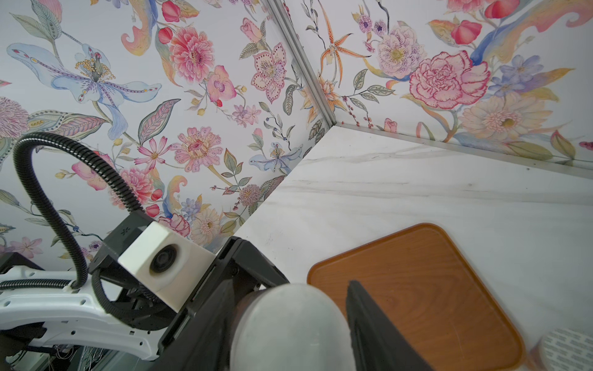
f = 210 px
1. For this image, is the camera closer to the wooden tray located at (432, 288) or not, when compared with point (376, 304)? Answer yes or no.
no
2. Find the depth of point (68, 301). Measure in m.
Roughly 0.26 metres from the viewpoint.
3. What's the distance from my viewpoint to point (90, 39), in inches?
19 inches from the camera.
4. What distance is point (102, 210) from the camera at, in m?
Roughly 0.60 metres from the viewpoint.
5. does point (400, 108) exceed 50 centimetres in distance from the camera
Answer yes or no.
yes
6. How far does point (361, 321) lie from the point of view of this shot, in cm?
Estimated at 8 centimetres.
